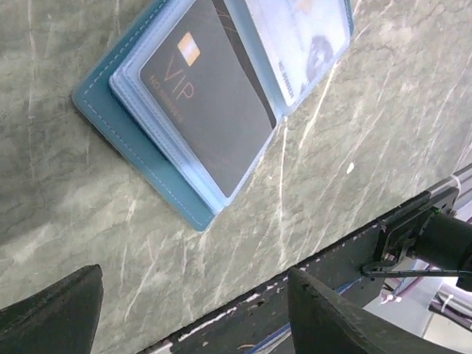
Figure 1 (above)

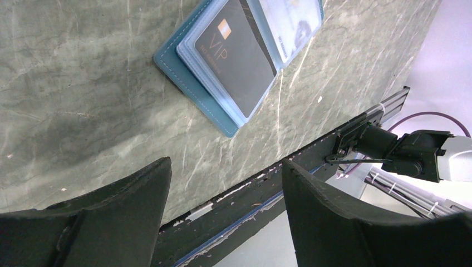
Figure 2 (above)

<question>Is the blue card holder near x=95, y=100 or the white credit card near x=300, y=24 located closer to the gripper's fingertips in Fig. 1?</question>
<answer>the blue card holder</answer>
